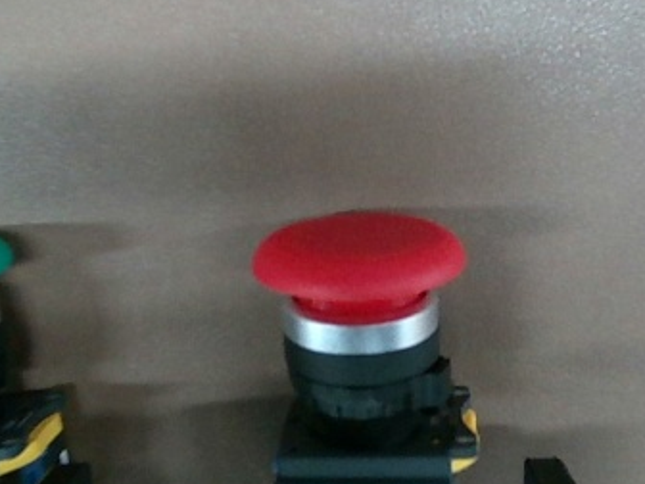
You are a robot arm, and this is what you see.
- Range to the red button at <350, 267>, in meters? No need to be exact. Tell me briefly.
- Looking through the camera, the red button at <350, 267> is about 0.13 m away.
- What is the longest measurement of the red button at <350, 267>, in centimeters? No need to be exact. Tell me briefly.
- Measured along its longest side, the red button at <350, 267> is about 4 cm.
